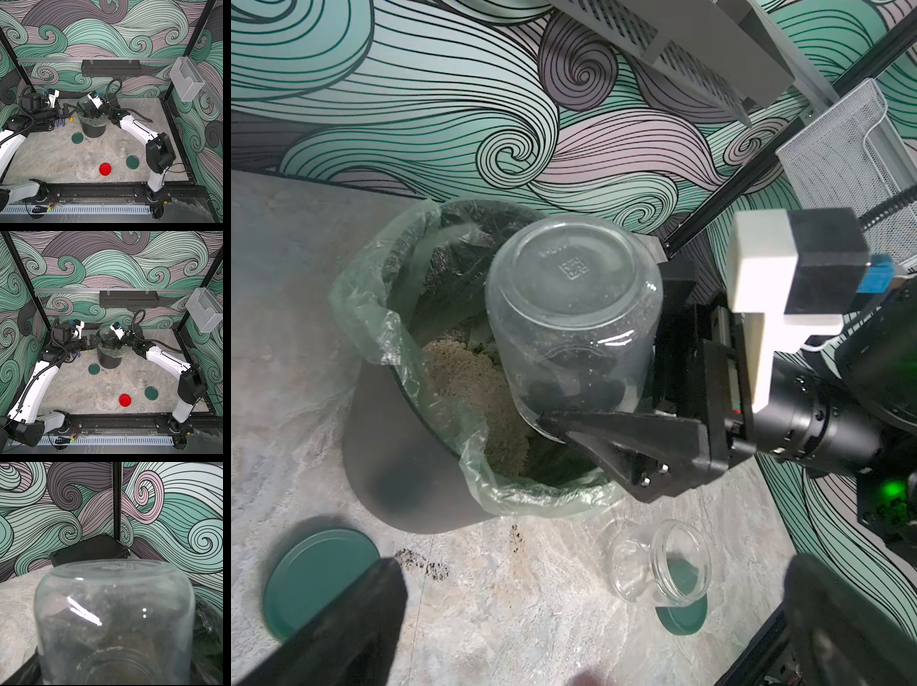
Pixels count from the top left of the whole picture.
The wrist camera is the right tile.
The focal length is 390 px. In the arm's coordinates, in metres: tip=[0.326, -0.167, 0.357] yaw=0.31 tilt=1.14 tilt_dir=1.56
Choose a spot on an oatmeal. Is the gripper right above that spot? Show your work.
Oatmeal: at (468, 386)
Spot straight below the gripper: (374, 603)
Error right in the image ~ 0.029 m
Error up in the image ~ 0.175 m
Image right, in the arm's axes = (cos(yaw), sin(yaw)) = (cos(0.31), sin(0.31)) = (0.952, 0.305)
Image up, in the arm's axes = (-sin(yaw), cos(yaw)) = (-0.305, 0.952)
Move = error right * image right + error up * image up = 0.029 * (0.952, 0.305) + 0.175 * (-0.305, 0.952) = (-0.026, 0.175) m
Target = tip + move = (0.326, -0.167) + (-0.026, 0.175) = (0.300, 0.008) m
Length of the move = sqrt((-0.026)**2 + 0.175**2) = 0.177 m
Lined up (within 0.02 m)? 0.177 >= 0.02, so no
